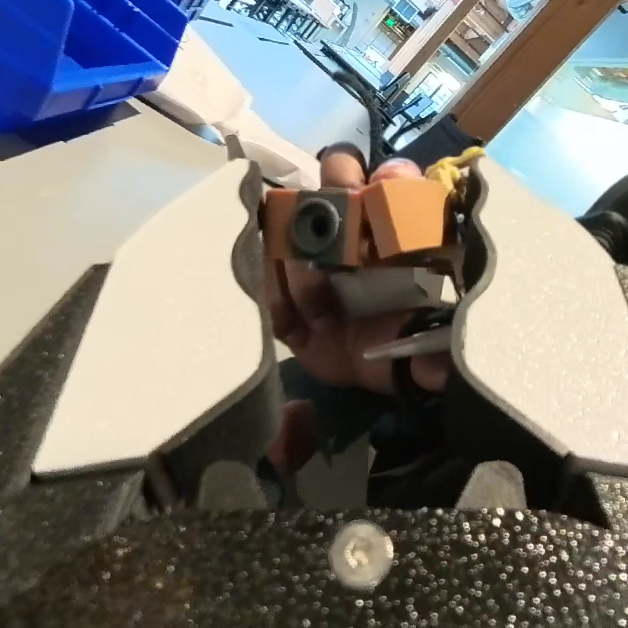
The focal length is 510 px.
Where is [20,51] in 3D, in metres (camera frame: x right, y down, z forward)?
(-0.167, -0.153, 0.287)

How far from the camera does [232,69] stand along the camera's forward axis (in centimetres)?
102.5

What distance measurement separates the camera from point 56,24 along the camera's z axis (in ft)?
0.902

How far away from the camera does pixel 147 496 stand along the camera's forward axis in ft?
0.231

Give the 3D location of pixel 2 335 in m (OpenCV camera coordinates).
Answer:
(-0.131, 0.004, 0.242)

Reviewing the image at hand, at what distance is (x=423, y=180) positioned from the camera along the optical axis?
0.363ft

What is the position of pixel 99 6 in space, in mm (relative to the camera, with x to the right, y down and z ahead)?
(-196, -284, 442)

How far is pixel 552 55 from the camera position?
4.956ft

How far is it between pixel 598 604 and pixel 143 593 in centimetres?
4.1

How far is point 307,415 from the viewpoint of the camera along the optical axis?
1.054 ft

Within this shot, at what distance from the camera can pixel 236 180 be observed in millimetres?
112

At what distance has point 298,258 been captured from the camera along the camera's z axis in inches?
4.32

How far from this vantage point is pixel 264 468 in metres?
0.273
